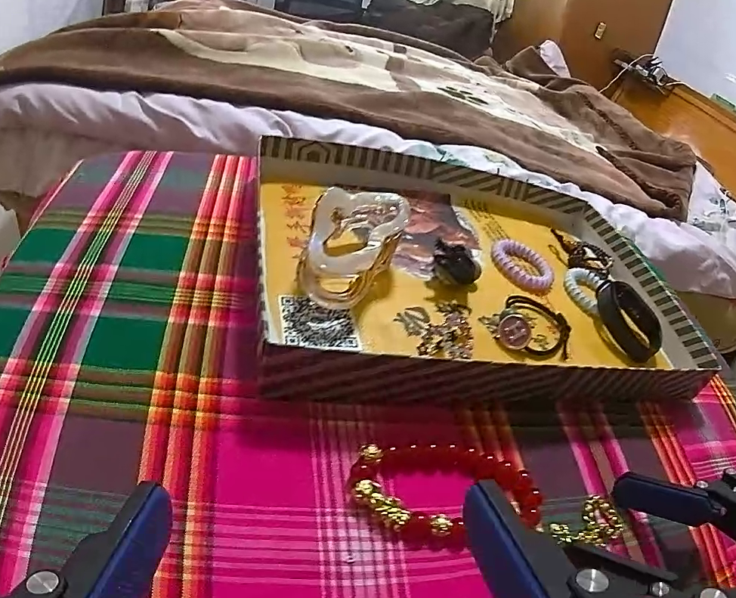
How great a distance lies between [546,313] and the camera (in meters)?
0.299

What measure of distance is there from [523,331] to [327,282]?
117 millimetres

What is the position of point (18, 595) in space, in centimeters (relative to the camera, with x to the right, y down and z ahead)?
(-6.2, 5.1, 5.3)

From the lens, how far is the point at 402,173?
0.386 m

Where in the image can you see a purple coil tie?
(521, 262)

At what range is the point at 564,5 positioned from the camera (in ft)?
5.696

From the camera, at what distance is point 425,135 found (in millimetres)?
723

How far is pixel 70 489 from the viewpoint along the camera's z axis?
13.5 cm

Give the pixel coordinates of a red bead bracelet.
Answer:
[432,453]

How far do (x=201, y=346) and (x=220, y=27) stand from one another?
3.381 ft

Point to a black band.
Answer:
[632, 315]

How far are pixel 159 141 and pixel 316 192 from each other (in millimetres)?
354

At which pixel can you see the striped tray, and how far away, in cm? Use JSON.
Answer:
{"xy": [477, 376], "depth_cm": 20.5}

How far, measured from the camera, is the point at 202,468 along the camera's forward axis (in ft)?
0.527

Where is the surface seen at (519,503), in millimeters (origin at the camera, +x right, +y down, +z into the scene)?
(70, 89, 186)

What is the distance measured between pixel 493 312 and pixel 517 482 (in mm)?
120

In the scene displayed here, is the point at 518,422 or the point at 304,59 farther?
the point at 304,59

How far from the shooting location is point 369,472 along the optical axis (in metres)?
0.175

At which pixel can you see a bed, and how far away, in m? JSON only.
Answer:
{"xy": [296, 66], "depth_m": 0.885}

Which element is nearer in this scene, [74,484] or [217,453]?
[74,484]

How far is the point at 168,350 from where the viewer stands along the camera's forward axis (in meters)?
0.201

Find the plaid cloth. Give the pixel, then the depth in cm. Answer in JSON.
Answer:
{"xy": [100, 300], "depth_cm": 21.3}

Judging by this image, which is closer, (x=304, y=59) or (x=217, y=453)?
(x=217, y=453)
